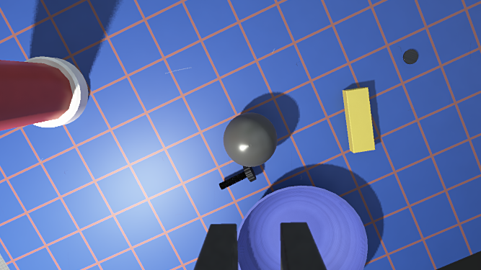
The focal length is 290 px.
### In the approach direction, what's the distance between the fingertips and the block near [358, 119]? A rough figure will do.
About 27 centimeters.

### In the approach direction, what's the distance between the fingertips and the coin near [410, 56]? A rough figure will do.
About 29 centimeters.

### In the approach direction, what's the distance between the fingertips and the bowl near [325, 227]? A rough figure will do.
About 28 centimeters.

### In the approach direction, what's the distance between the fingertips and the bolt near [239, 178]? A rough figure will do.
About 27 centimeters.

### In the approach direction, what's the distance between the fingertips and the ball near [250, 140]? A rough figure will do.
About 22 centimeters.

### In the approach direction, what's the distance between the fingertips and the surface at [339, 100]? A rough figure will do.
About 29 centimeters.

